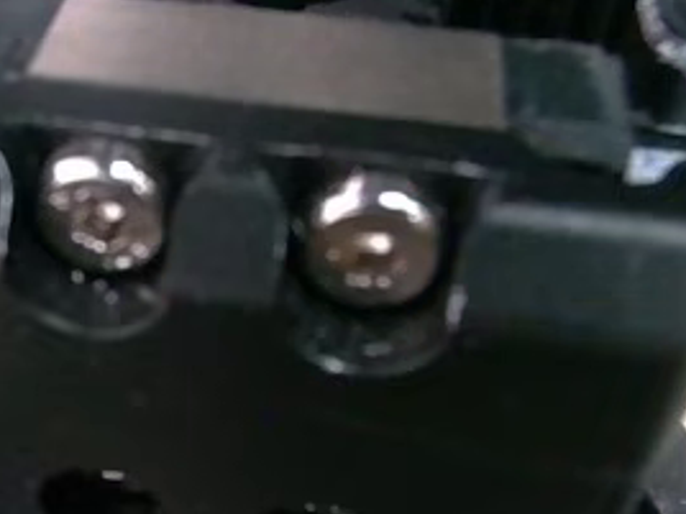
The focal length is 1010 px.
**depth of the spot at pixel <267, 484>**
5.1 cm

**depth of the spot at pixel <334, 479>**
5.1 cm

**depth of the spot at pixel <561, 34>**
7.2 cm

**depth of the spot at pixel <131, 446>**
5.0 cm

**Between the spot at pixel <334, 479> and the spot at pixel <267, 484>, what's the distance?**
0.3 cm

